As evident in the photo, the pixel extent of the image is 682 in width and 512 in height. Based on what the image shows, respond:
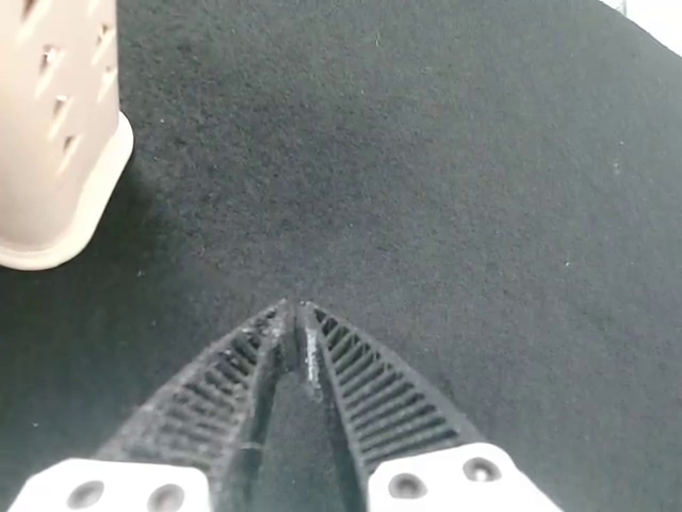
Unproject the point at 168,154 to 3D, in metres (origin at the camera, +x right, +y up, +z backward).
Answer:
(-0.088, 0.048, -0.225)

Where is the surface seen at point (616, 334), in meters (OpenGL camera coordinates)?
(0.146, -0.044, -0.272)

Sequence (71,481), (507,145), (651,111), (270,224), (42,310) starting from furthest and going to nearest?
(651,111) → (507,145) → (270,224) → (42,310) → (71,481)

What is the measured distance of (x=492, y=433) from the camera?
224 millimetres

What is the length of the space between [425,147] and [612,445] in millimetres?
185

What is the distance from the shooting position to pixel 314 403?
20.2 cm

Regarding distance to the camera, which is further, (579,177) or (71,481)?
(579,177)

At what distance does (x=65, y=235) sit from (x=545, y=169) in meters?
0.264

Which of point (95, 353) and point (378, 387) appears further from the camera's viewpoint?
point (95, 353)

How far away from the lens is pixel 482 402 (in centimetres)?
22.8

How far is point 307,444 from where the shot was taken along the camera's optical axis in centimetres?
19.5

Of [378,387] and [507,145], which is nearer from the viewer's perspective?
[378,387]

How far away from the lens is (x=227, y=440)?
90 millimetres

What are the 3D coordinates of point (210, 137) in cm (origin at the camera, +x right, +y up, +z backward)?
(-7.2, 5.8, -23.6)

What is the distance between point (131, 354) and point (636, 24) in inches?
18.59

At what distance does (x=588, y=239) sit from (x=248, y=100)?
0.701 ft

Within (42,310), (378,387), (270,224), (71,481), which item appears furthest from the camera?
(270,224)

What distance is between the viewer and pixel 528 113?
0.320 metres

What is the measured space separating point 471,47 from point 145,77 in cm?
21.0

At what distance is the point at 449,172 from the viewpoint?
10.92 inches

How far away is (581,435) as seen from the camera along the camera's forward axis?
239 mm

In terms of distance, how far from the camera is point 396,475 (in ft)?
0.260

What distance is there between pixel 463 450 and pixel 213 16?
0.263 meters
